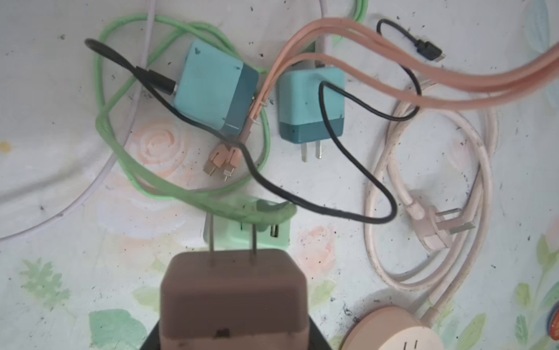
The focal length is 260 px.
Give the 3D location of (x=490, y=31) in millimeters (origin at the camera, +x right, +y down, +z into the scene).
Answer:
(193, -124, 286)

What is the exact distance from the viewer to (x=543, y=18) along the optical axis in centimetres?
31.5

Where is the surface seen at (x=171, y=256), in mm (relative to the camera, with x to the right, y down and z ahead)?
(-79, 55, 181)

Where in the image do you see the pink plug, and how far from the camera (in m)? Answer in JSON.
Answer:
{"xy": [233, 303], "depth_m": 0.067}

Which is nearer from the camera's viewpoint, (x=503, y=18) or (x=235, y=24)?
(x=235, y=24)

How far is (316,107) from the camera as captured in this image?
0.183 meters

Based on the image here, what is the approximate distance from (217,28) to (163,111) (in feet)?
0.211

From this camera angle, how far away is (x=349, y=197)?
242 millimetres

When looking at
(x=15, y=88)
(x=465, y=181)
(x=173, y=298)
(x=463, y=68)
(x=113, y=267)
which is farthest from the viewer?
(x=465, y=181)

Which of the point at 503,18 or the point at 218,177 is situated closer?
the point at 218,177

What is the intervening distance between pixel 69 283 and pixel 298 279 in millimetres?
170

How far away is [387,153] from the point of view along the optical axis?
23.6cm

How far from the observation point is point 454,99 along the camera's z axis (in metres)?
0.276

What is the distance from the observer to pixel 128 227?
0.166m

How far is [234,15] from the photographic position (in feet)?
0.591

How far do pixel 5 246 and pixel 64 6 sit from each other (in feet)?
0.459

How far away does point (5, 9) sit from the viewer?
0.409ft

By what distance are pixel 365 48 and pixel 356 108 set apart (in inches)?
1.73
